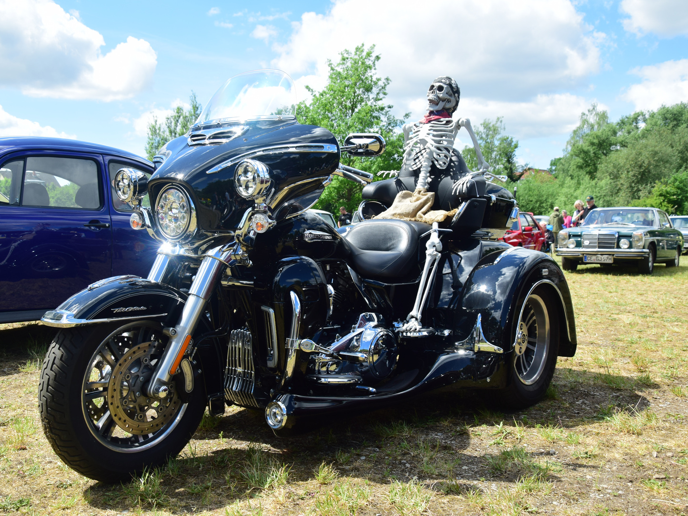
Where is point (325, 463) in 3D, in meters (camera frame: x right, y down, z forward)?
(-0.10, 1.06, 2.90)

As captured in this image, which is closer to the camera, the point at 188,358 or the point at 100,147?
the point at 188,358

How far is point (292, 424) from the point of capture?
8.95 feet

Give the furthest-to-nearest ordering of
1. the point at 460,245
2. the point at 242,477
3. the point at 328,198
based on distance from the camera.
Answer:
the point at 328,198 → the point at 460,245 → the point at 242,477

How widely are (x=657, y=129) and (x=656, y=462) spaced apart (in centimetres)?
6203

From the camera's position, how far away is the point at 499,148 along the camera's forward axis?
2521 inches

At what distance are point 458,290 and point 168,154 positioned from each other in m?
2.03

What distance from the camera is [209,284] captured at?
2.64m

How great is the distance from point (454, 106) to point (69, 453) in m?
3.64

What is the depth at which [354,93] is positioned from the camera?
27.7m

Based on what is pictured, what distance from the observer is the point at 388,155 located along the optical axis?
1020 inches

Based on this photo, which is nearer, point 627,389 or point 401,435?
point 401,435

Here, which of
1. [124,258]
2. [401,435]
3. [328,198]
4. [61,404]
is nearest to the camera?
[61,404]

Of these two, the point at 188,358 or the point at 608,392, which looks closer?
the point at 188,358

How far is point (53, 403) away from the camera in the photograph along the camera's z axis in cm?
232

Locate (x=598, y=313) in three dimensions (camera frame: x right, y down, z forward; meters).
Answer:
(3.57, 0.78, 8.00)

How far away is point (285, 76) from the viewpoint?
3242 millimetres

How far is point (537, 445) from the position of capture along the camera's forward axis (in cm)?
327

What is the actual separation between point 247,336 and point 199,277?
0.41m

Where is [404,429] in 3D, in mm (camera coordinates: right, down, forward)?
(370, 1045, 3446)

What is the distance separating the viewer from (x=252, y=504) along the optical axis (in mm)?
2476

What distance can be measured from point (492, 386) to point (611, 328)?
4.01 m

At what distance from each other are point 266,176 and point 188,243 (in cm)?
56
